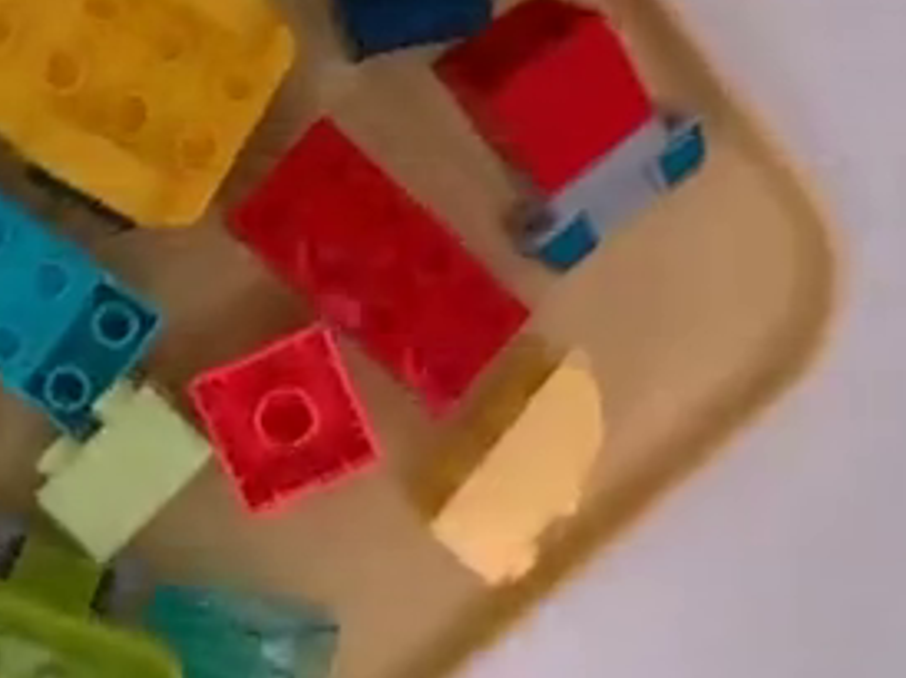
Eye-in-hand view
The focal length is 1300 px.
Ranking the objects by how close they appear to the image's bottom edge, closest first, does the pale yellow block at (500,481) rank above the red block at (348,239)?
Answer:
yes
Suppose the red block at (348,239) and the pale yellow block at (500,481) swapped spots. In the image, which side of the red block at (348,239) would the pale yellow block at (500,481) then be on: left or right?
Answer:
left
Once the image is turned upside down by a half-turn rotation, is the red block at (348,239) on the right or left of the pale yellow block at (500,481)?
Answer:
right
